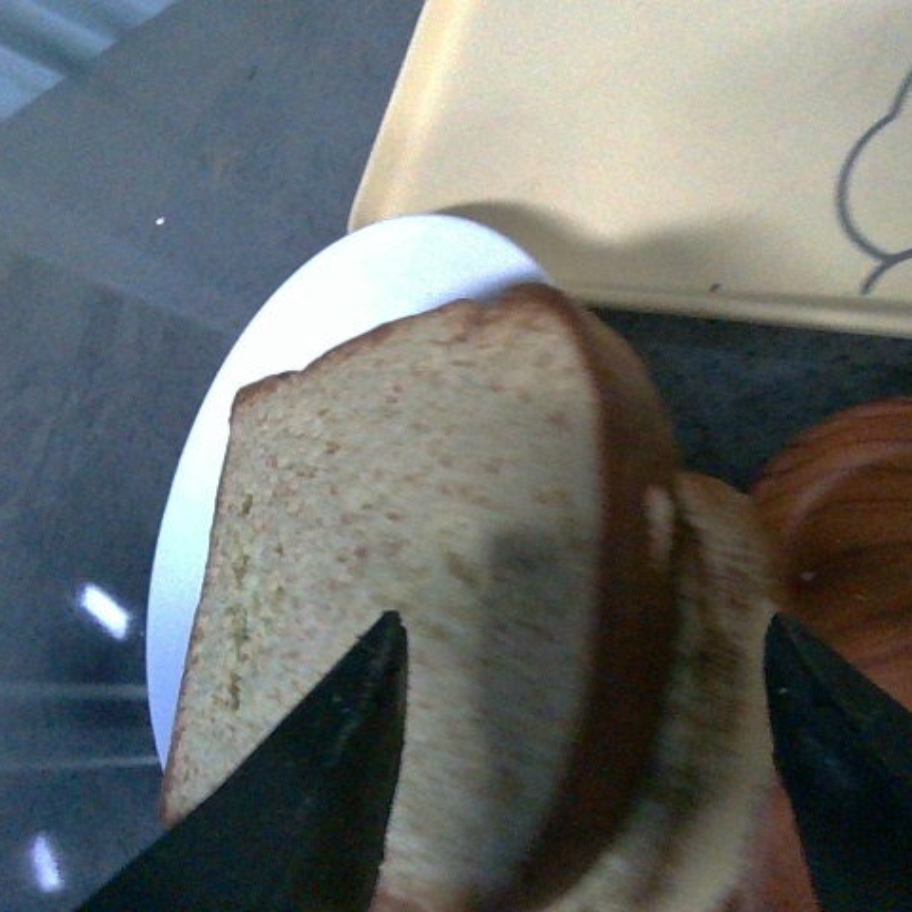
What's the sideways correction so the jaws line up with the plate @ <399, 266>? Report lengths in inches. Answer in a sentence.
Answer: Compared with the fingertips, the plate @ <399, 266> sits off to the side by 1.8 in left.
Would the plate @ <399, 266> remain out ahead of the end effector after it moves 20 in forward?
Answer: no
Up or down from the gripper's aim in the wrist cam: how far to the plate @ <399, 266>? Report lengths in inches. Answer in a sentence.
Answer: The up/down move of the end effector in its own frame that lines it up with the plate @ <399, 266> is 0.2 in up.
